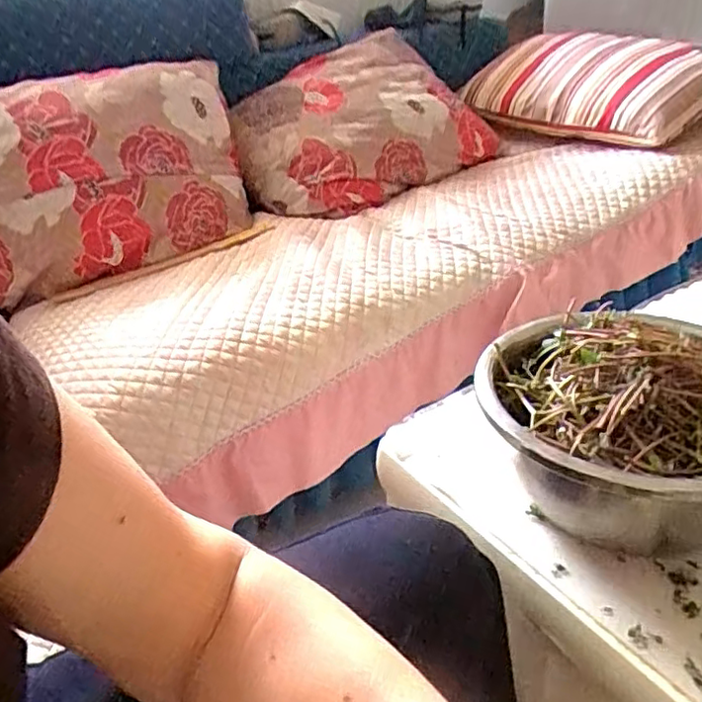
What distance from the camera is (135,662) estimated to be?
0.287 m

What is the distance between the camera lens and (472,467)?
56.3cm

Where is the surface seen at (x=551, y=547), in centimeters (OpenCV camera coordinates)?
(15.4, 15.1, 47.7)

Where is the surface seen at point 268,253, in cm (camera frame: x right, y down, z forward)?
(-15.7, -18.5, 117.8)

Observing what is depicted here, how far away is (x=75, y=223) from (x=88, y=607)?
1.014 meters

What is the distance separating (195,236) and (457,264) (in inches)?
20.99

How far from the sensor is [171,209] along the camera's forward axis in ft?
4.078

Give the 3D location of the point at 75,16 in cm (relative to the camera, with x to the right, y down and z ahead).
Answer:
(-59.3, -72.1, 133.8)

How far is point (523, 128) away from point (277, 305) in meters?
1.105

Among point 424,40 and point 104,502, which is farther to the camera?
point 424,40

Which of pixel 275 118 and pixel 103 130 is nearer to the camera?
pixel 103 130

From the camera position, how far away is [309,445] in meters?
0.949

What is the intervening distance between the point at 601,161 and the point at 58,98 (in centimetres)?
114.6

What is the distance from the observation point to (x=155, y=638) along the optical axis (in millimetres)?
276

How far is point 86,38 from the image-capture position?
53.25 inches

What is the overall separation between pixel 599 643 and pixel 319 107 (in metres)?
1.346

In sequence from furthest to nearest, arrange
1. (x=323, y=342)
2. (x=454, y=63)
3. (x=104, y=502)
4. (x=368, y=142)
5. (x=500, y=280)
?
(x=454, y=63)
(x=368, y=142)
(x=500, y=280)
(x=323, y=342)
(x=104, y=502)

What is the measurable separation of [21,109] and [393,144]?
0.760 metres

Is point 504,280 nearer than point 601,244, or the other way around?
point 504,280

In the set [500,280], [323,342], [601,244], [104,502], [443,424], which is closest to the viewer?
[104,502]

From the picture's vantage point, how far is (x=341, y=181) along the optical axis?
137.3 centimetres

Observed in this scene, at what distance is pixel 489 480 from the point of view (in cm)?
54.4

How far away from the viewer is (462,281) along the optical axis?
1099mm
